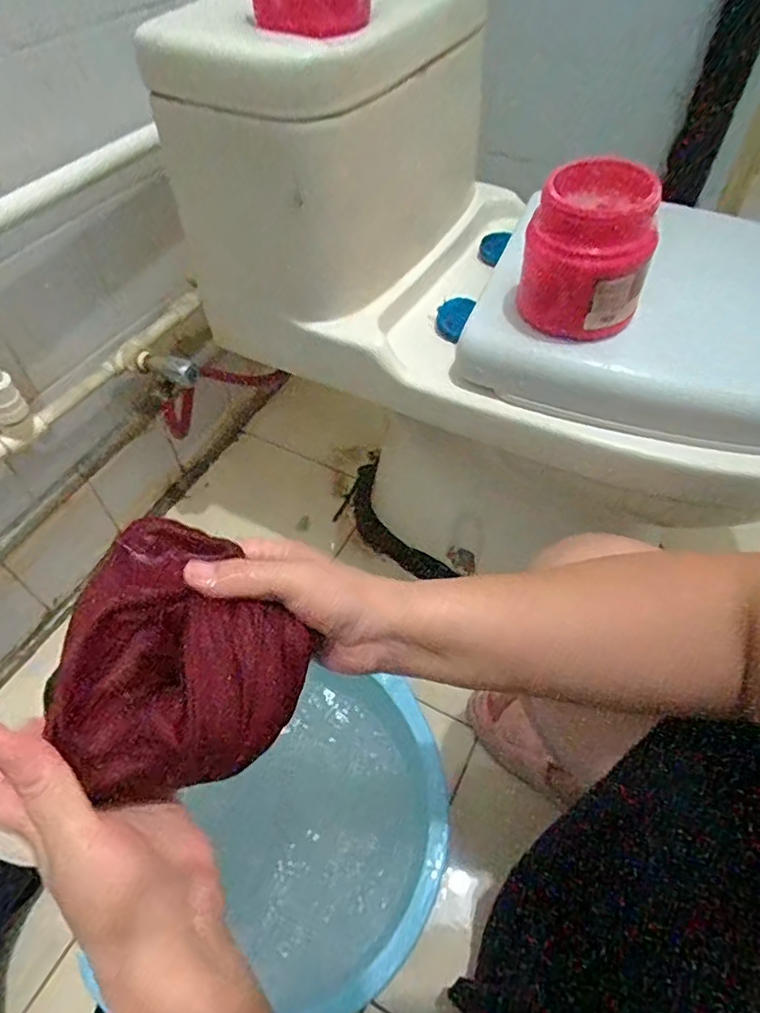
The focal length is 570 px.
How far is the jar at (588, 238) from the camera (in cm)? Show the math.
Edges: (589, 157), (589, 342)
Physical span: about 15.0 cm
Span in pixels = 342 - 157 = 185 px
Distance = focal length * physical span / span in pixels = 570 * 15.0 / 185 = 46.2 cm
